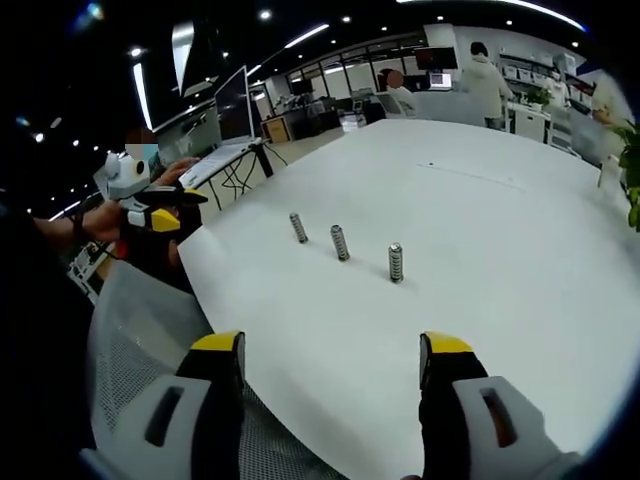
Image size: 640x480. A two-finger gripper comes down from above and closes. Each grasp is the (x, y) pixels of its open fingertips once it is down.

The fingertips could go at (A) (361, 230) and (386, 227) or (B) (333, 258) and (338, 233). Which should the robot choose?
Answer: B

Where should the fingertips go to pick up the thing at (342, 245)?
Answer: [[329, 243], [351, 246]]

